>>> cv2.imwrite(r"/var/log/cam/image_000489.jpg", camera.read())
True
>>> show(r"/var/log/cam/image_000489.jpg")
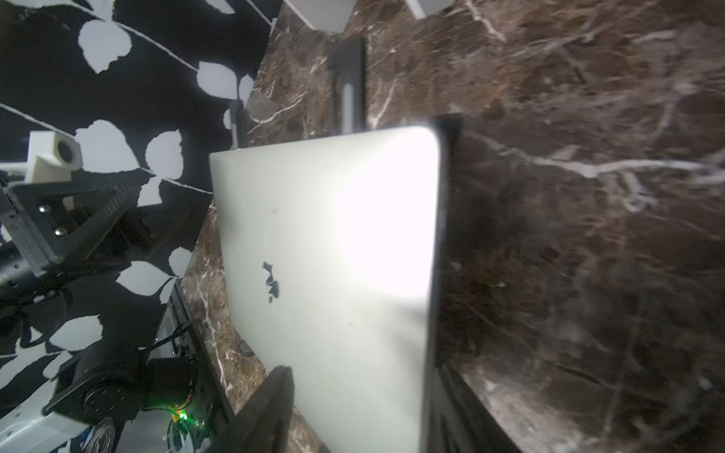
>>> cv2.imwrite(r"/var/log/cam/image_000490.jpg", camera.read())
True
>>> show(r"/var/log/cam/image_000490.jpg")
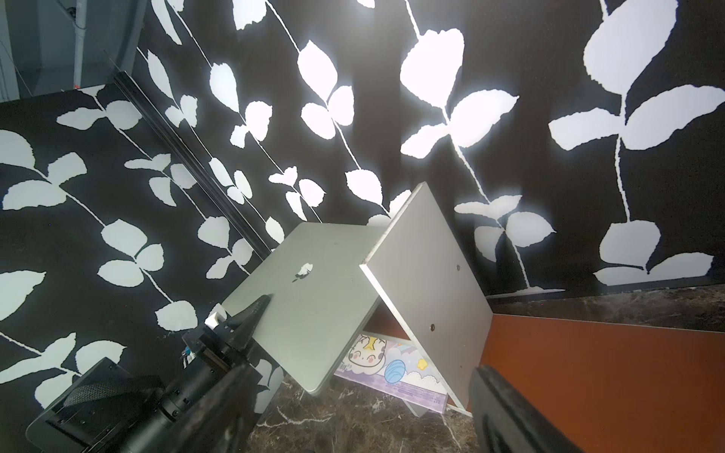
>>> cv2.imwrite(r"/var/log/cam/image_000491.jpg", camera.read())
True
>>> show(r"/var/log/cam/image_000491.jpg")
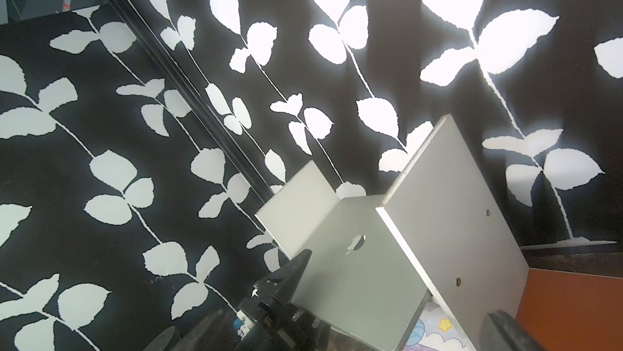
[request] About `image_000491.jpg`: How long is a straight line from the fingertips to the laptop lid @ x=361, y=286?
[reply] About 0.271 meters.
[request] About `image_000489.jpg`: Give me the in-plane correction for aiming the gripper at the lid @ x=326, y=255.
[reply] 0.021 meters left, then 0.008 meters up.
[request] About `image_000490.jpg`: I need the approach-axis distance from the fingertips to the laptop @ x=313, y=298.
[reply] About 0.189 meters.
